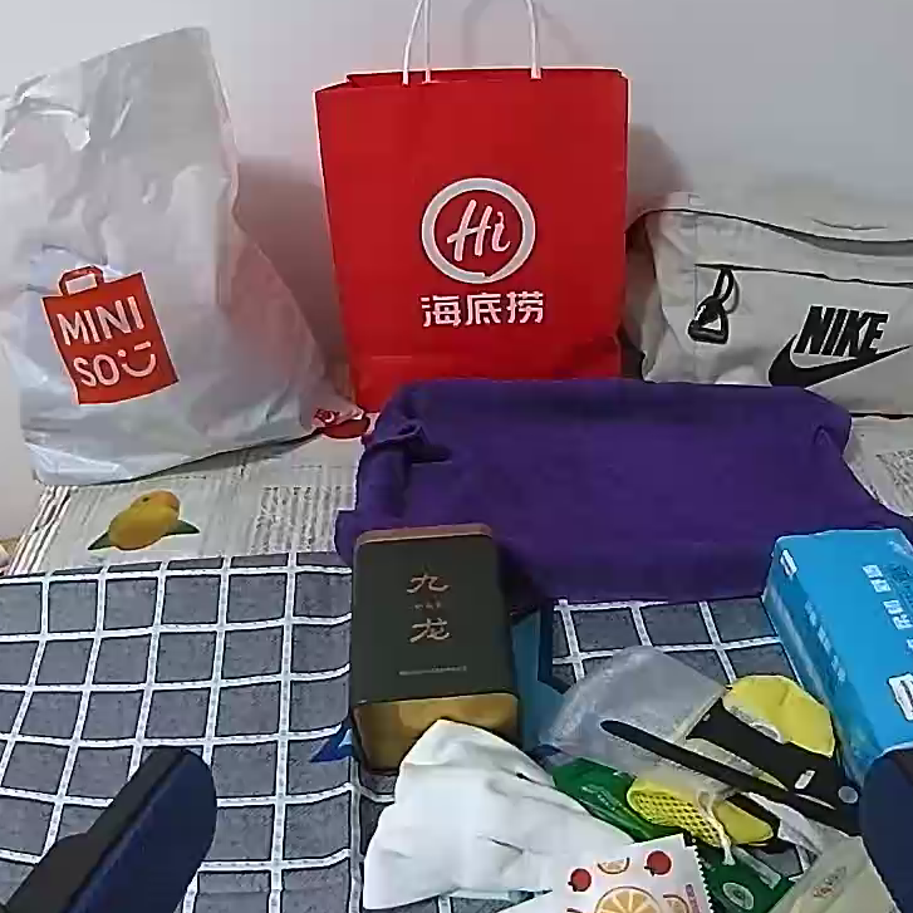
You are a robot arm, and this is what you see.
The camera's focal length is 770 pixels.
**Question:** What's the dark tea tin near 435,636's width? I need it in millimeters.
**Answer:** 78 millimeters

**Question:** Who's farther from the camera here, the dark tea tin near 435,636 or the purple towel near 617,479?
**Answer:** The purple towel

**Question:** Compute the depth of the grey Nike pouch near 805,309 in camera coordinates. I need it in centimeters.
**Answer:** 59.6 centimeters

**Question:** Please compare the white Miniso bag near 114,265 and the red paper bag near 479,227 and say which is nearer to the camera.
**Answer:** The white Miniso bag

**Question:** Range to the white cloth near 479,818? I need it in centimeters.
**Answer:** 30.7 centimeters

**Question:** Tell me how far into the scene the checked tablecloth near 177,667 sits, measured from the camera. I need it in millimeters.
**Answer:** 411 millimeters

